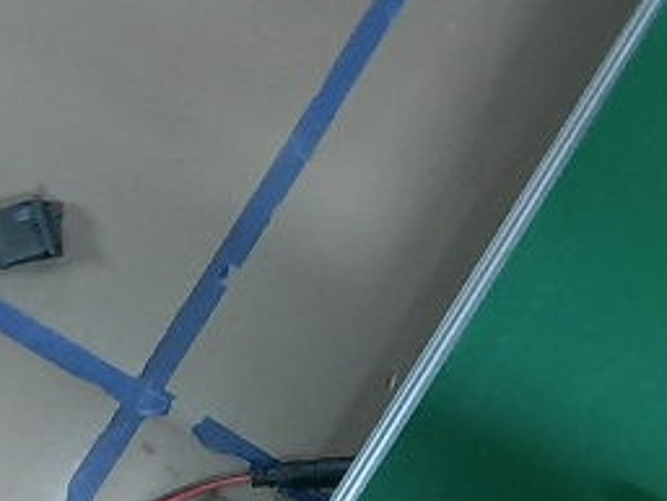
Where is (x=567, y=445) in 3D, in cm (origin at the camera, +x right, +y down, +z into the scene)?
(7.2, 6.0, 36.6)

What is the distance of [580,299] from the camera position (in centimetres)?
36.6

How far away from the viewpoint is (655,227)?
0.369 metres

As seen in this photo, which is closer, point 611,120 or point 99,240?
point 611,120

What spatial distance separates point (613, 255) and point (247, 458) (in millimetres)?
152

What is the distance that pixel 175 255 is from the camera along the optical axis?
1.414 ft

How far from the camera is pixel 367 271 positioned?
1.434 ft

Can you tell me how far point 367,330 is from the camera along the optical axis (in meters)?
0.437

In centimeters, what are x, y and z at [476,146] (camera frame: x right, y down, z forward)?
(5.2, -3.8, 44.1)

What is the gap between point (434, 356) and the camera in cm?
36.9

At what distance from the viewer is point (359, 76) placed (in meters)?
0.437

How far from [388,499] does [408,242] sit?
11.1 cm

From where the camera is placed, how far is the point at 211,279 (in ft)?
1.418

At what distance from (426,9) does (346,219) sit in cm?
8.2

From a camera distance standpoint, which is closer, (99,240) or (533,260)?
(533,260)

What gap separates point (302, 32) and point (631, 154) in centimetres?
13.2

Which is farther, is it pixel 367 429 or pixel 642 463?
pixel 367 429

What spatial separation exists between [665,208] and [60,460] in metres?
0.225

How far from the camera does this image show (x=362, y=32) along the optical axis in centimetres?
43.7

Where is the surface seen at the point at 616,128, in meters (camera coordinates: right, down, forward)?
(0.087, -0.037, 0.368)

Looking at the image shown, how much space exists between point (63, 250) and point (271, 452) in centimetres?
10.3
